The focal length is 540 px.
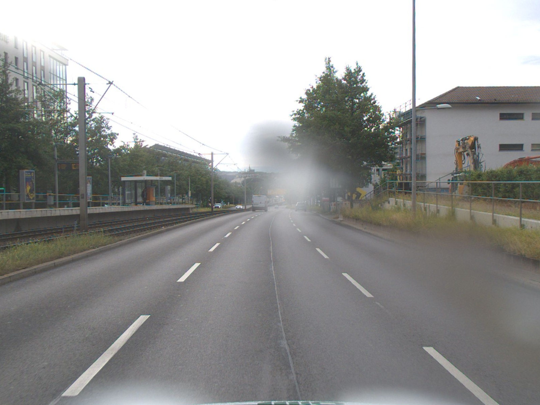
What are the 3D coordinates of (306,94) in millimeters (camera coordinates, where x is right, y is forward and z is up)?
(4633, 68675, 13026)

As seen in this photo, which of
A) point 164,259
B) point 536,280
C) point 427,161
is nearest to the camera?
point 536,280

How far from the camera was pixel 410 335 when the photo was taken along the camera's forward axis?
21.8 ft

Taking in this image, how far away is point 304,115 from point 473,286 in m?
61.1

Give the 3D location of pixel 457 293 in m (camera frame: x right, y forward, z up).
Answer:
(3.34, 9.68, -1.55)

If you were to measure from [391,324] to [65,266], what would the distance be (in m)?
8.26

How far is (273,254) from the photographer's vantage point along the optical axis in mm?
16124

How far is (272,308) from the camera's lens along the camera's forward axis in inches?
315

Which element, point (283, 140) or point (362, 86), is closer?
point (362, 86)

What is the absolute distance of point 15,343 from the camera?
240 inches

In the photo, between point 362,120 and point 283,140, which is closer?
point 362,120

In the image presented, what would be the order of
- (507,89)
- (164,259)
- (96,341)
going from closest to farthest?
(96,341)
(164,259)
(507,89)

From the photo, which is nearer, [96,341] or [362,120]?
[96,341]

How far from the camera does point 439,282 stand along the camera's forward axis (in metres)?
11.0

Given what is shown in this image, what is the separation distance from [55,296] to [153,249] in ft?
28.1

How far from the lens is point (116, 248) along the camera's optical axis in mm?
16629

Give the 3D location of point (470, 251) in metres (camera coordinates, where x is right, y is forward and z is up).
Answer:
(5.35, 14.51, -1.24)

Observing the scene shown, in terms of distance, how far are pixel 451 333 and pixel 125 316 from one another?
14.0ft

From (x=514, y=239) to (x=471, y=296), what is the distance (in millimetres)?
3794

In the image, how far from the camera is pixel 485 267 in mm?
12606

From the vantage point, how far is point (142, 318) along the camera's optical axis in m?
7.44

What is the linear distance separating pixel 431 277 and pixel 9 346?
8.59 metres

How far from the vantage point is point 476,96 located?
63.3 metres
